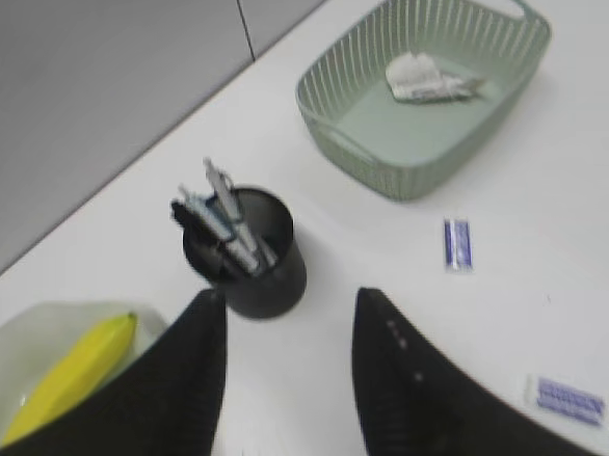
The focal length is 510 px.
the pen holder at (257, 270) left or right of hand	Left.
the pen holder at (257, 270) depth	39 centimetres.
